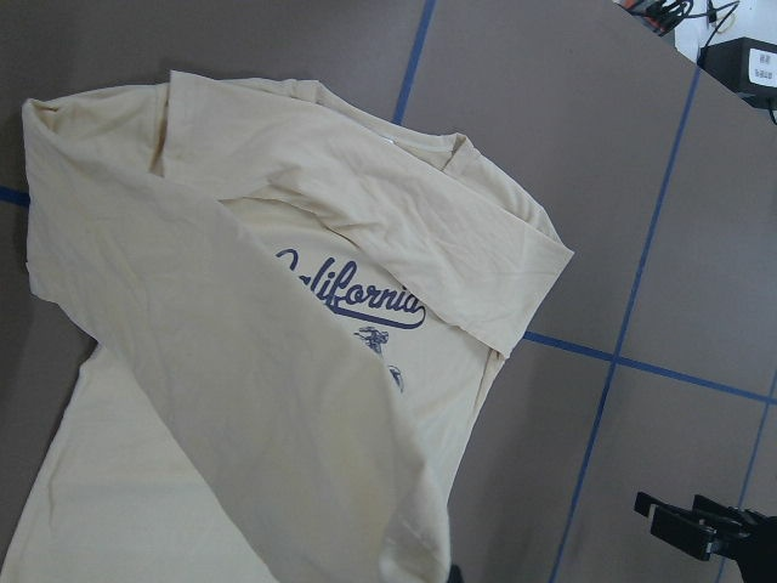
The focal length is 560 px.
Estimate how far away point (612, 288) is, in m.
0.719
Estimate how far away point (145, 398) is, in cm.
46.3
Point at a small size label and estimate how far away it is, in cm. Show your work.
Position in the image: (761, 73)
Edges: (763, 51), (763, 85)
Span in the image = 85 - 51 = 34 px
True span ≈ 5.1 cm
Distance from the camera = focal length × true span / span in the image = 560 × 5.1 / 34 = 84.0 cm
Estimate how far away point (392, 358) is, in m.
0.567
